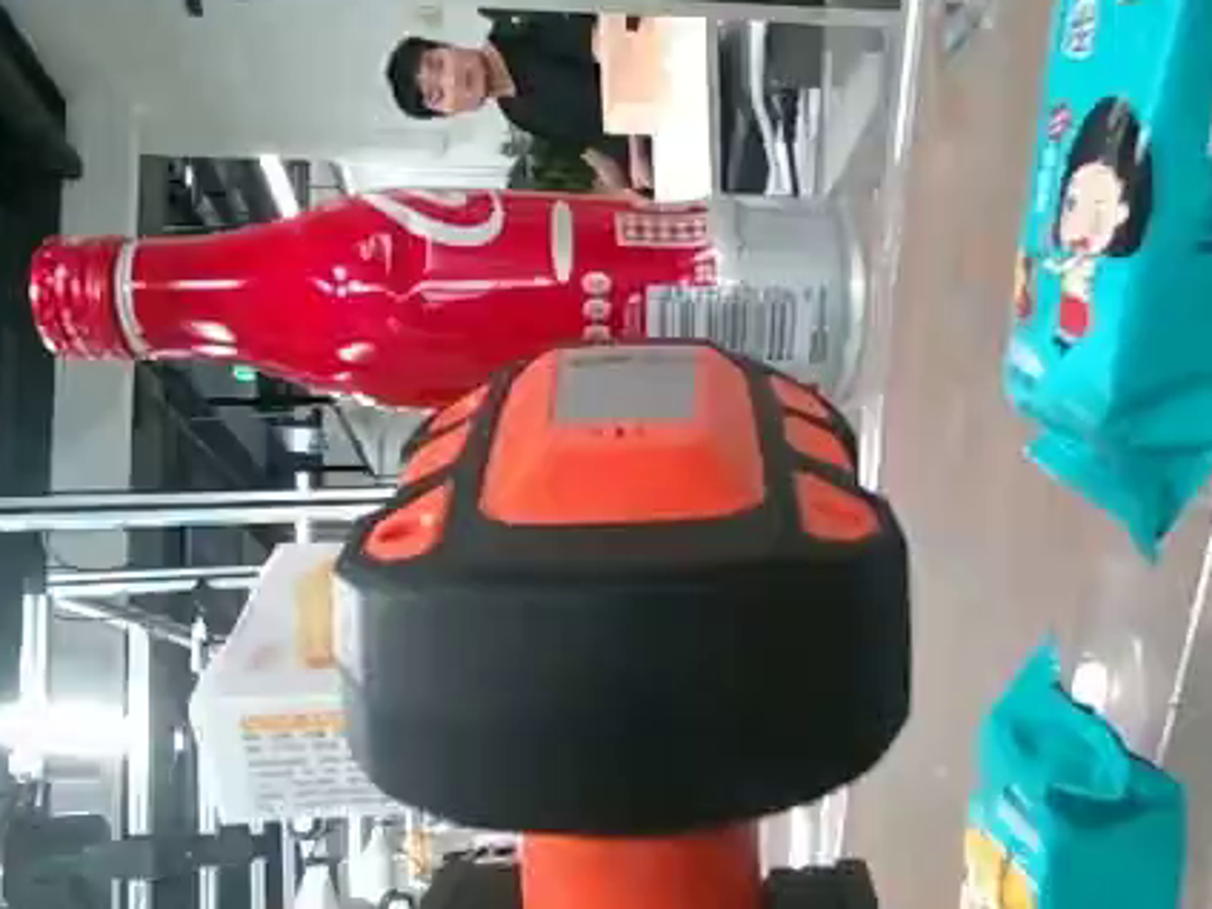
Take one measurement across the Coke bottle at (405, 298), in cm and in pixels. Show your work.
Real size ≈ 18.6 cm
Edge pixels: (32, 298), (861, 298)
Size in pixels = 861 - 32 = 829 px
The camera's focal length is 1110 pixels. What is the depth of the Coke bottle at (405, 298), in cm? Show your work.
Distance = focal length × real size / size in pixels = 1110 × 18.6 / 829 = 24.9 cm
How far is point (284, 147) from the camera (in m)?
5.622
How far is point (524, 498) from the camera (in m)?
0.100
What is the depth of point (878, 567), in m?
0.094
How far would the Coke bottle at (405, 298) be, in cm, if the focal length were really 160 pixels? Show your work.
Distance = focal length × real size / size in pixels = 160 × 18.6 / 829 = 3.6 cm
